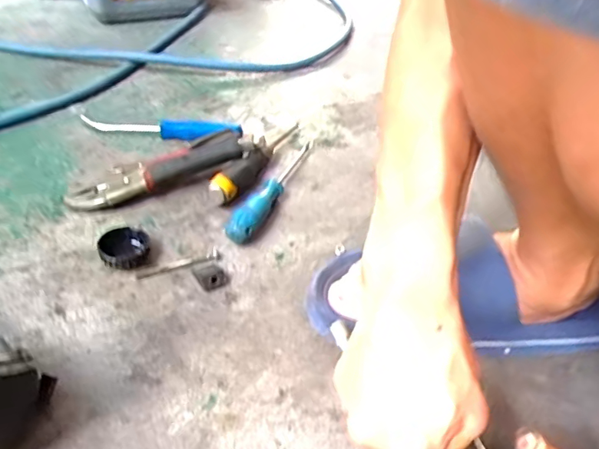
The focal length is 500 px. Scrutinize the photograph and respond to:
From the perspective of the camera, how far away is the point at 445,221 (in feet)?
0.901

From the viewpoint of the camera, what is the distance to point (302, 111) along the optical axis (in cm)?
72.1

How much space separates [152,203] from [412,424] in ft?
1.178

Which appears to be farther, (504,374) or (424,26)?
(504,374)

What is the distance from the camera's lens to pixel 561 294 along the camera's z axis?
37.7cm

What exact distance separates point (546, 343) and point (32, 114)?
0.629 meters

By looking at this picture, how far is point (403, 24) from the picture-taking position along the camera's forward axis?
0.296 metres

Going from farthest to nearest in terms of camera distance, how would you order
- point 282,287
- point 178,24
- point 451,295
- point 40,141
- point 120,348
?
point 178,24 > point 40,141 > point 282,287 > point 120,348 > point 451,295

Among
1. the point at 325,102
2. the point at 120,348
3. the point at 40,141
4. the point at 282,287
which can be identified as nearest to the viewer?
the point at 120,348

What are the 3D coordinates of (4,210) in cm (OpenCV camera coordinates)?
(-29.1, -1.4, 49.2)

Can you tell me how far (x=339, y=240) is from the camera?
0.518m

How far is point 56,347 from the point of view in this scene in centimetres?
38.8

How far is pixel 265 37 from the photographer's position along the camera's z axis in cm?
95.7

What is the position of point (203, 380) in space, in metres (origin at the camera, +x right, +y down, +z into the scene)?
(-0.074, 0.120, 0.382)

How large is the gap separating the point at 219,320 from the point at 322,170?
256 millimetres

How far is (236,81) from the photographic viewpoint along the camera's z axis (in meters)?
0.759

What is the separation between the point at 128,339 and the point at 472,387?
0.871ft

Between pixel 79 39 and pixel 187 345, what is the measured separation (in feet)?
2.090

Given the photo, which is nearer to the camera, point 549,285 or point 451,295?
point 451,295

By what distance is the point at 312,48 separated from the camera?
1.048m

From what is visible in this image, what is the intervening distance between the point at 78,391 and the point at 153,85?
0.489m

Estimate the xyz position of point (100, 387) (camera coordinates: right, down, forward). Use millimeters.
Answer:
(-147, 120, 368)
